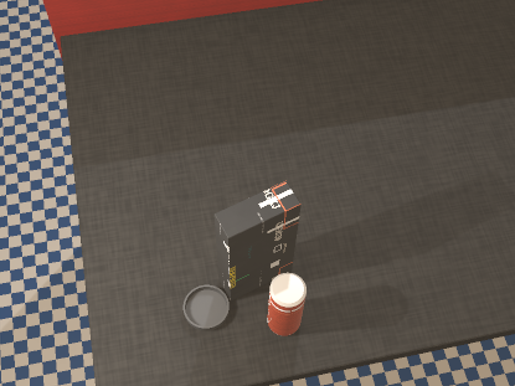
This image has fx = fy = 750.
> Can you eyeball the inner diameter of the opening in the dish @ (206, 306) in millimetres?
66
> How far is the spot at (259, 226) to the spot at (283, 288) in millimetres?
110
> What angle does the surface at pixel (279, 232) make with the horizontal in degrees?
90
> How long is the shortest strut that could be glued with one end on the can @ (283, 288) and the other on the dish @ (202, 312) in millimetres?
62
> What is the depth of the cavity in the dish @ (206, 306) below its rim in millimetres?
12
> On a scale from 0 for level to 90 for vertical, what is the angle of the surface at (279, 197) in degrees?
0
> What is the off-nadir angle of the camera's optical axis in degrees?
29
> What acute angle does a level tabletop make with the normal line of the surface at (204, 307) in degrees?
90
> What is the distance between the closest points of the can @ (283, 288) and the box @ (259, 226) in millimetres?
42
